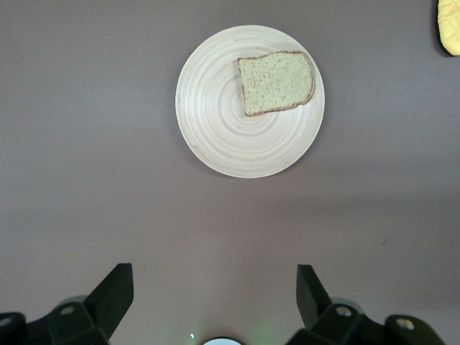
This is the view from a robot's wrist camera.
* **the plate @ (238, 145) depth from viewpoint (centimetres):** 59.4
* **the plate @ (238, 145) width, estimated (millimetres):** 298
